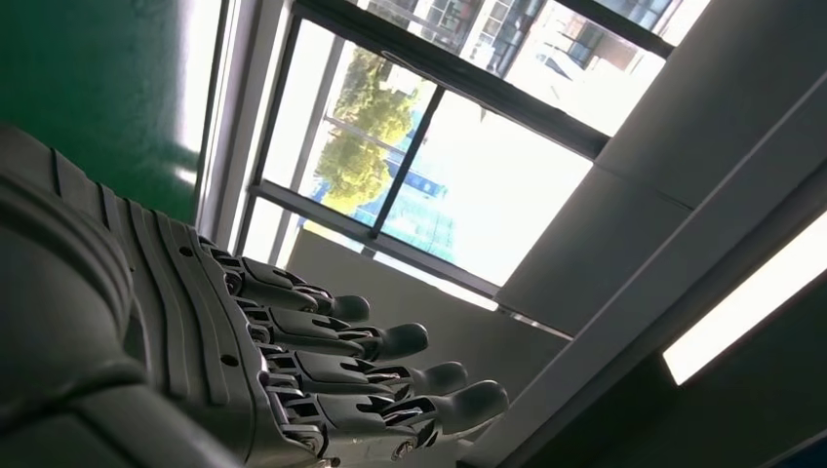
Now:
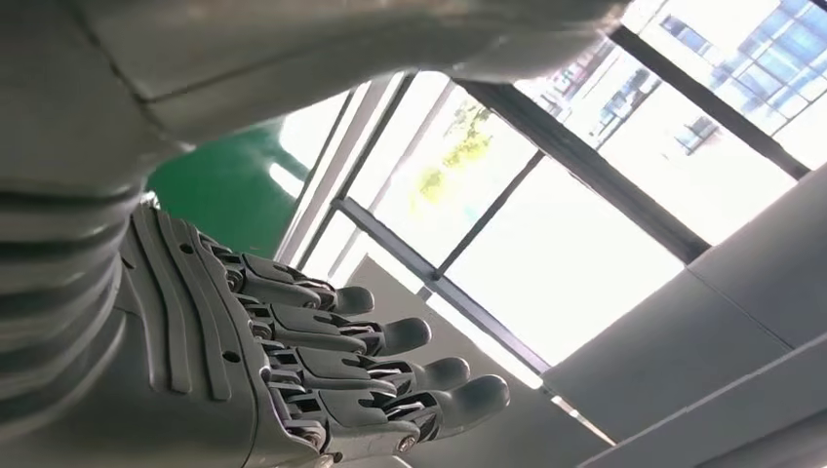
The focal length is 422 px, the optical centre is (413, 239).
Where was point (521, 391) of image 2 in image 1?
[481, 314]
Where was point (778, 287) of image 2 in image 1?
[671, 158]
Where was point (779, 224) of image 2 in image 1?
[660, 102]
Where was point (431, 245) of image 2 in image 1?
[360, 206]
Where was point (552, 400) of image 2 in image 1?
[512, 317]
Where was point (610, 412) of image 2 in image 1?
[563, 312]
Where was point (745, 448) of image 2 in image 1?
[675, 305]
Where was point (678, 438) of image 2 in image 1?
[622, 315]
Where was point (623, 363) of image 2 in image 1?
[562, 264]
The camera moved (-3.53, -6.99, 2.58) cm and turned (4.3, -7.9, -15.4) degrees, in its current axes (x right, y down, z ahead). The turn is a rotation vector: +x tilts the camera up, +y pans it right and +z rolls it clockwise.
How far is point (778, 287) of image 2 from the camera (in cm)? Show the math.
Match in image 1: (671, 158)
Lens distortion: small
Without the rotation = (671, 158) rotated by (-4.3, 7.9, 15.4) degrees = (766, 270)
Shift in y = 270 - 287 = -17 px
Pixels from centre = 270 - 239 = 31 px
Depth = (focal length * move down - pixels from centre * move ahead) / shift = (422 * (-6.99) - 31 * 2.58) / (-17) = (-2949.78 - 79.98) / (-17) = -3029.76 / (-17) = 178.2 cm
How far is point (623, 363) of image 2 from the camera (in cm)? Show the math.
Match in image 1: (562, 264)
Lens distortion: small
Without the rotation = (562, 264) rotated by (-4.3, 7.9, 15.4) degrees = (615, 348)
Shift in y = 348 - 363 = -15 px
Pixels from centre = 348 - 239 = 109 px
Depth = (focal length * move down - pixels from centre * move ahead) / shift = (422 * (-6.99) - 109 * 2.58) / (-15) = (-2949.78 - 281.22) / (-15) = -3231 / (-15) = 215.4 cm
